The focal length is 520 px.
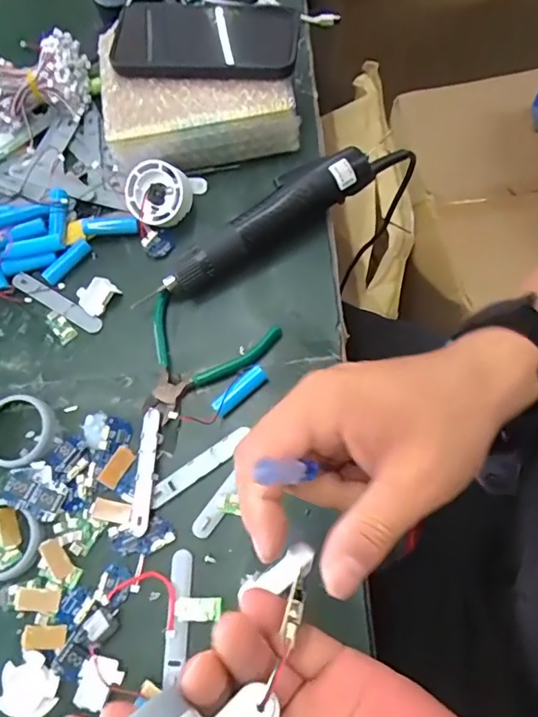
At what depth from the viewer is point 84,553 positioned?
39.1 cm

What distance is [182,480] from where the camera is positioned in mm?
403

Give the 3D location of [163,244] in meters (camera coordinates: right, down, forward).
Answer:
(-0.095, -0.103, 0.472)

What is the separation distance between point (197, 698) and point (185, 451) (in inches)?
9.10

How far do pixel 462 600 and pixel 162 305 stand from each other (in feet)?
1.14

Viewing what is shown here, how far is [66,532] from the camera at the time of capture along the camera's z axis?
395mm

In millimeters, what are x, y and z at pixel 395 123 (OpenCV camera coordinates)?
(221, -409, 915)

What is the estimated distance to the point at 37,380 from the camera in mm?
440

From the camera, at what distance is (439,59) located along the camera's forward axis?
1.25m

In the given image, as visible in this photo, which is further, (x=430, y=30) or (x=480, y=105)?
(x=430, y=30)

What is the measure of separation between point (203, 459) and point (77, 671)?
16.5cm

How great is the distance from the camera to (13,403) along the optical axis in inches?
17.03

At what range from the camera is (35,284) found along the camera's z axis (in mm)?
464

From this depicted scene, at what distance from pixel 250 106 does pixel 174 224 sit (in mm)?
121

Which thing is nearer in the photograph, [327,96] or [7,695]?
[7,695]

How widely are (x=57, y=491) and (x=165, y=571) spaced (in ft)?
0.34

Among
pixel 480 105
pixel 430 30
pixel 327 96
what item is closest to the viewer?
pixel 480 105

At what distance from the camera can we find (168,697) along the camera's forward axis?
0.19m

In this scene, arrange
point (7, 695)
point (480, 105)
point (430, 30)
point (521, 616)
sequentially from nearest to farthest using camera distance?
1. point (7, 695)
2. point (521, 616)
3. point (480, 105)
4. point (430, 30)

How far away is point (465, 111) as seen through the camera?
34.64 inches

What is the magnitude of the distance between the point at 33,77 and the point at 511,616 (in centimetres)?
61.7

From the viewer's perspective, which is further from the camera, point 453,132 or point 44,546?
point 453,132

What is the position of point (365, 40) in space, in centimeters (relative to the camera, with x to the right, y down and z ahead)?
(21.7, -71.8, 118.6)
